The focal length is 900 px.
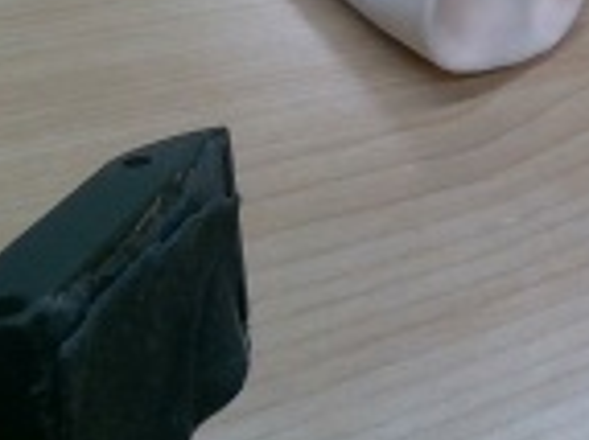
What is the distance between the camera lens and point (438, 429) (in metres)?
0.17

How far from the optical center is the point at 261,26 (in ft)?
0.75

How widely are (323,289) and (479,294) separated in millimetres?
31

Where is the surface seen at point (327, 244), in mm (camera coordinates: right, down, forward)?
(8, 5, 190)

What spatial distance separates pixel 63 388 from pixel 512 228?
134 mm

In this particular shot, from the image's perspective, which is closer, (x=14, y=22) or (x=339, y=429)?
(x=339, y=429)

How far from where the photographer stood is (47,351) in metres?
0.07

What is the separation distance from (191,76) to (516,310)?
96 mm

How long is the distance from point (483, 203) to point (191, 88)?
7.4 centimetres

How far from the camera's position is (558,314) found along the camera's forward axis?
176mm

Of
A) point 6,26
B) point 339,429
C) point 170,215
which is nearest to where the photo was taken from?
point 170,215

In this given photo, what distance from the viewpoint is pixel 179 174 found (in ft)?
0.29

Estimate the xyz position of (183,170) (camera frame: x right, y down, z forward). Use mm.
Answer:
(-10, -5, 88)

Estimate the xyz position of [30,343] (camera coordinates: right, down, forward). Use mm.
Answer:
(-17, 8, 69)

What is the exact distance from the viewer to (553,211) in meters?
0.19

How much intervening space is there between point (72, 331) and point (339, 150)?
0.14 meters

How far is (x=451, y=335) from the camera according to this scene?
17.6cm

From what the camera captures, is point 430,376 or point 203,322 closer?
point 203,322

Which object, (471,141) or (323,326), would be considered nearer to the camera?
(323,326)

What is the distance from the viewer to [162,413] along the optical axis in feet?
0.27

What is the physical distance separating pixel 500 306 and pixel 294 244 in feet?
0.14

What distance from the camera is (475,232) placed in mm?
189

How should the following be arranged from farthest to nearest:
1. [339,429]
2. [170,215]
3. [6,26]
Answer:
1. [6,26]
2. [339,429]
3. [170,215]
